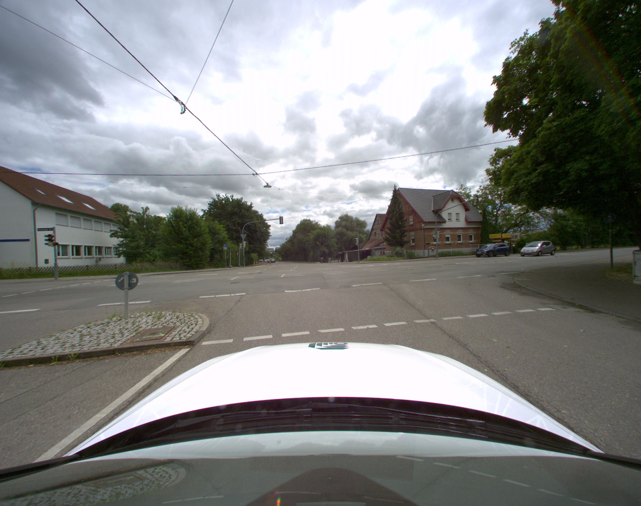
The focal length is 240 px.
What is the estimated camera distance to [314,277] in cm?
1391

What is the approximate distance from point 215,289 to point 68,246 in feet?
94.3

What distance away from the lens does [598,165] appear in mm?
7286

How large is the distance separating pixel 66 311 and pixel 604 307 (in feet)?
47.6

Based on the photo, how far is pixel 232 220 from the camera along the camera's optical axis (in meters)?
46.7

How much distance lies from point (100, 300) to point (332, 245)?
41.5m

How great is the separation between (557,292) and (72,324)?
43.2 feet

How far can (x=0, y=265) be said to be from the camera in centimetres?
2178

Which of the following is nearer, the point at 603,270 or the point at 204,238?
the point at 603,270

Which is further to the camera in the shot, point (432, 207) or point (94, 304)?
point (432, 207)

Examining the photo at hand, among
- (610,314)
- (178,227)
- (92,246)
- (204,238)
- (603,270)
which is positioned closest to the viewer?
(610,314)

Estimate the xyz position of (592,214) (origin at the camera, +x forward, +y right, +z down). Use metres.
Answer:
(10.92, 12.17, -1.69)

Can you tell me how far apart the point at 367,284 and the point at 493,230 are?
3774cm

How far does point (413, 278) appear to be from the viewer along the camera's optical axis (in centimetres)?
1198

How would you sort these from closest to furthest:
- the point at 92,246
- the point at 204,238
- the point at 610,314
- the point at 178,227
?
the point at 610,314 → the point at 178,227 → the point at 204,238 → the point at 92,246

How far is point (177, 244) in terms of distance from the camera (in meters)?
25.4

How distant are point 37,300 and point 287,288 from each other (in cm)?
963

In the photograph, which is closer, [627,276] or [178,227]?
[627,276]

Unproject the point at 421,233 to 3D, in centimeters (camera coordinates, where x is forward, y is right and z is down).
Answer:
(3298, 1323, -241)

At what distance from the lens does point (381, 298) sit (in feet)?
24.1

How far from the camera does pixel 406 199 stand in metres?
34.8

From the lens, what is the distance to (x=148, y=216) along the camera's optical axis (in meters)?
32.7

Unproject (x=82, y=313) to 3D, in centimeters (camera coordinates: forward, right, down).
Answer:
(695, -701, 176)
